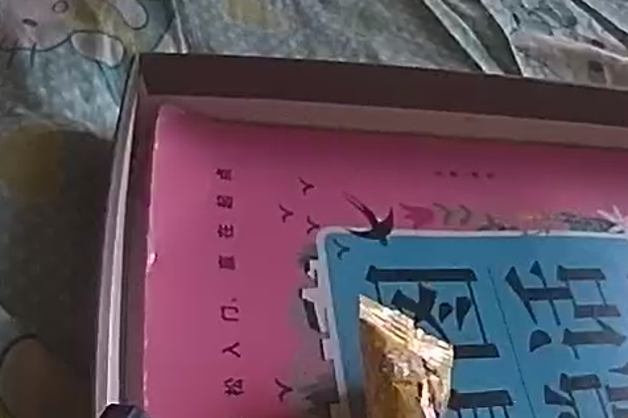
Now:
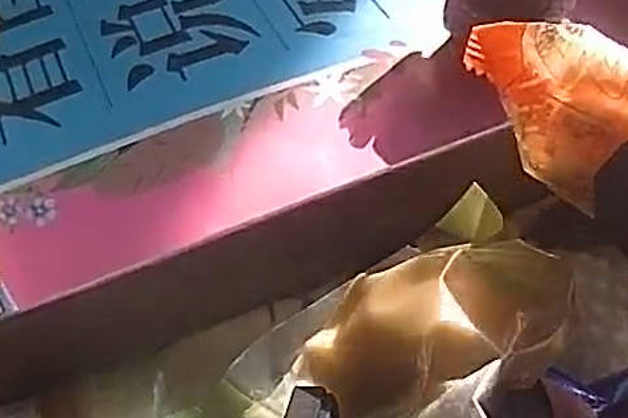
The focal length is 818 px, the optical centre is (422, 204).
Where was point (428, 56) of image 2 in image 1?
out of view
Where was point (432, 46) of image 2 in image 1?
out of view
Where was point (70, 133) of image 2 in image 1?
out of view
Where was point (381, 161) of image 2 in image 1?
out of view
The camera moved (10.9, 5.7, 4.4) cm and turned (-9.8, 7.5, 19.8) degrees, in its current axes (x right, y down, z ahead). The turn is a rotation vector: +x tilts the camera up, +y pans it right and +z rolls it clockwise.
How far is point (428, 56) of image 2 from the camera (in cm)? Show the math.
Same point in image 1: out of view, so can't triangulate
Estimated depth ≈ 22.6 cm
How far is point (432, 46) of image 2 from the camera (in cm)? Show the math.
Same point in image 1: out of view, so can't triangulate
Estimated depth ≈ 22.8 cm
